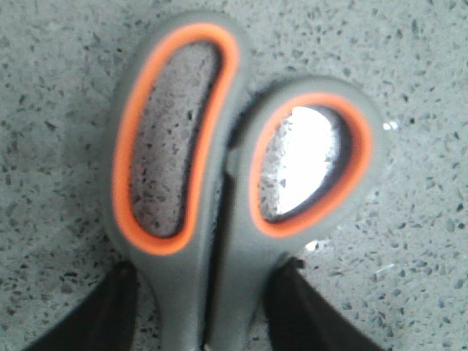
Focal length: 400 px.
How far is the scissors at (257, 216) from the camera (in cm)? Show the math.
Physical span ≈ 7.5 cm
Edges: (118, 249), (367, 190)
Span in pixels = √((367 − 118)² + (249 − 190)²) = 256 px
Distance from the camera = focal length × physical span ÷ span in pixels = 400 × 7.5 ÷ 256 = 11.7 cm
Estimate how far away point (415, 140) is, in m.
0.124
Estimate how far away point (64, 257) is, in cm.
12.5
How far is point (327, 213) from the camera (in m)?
0.119
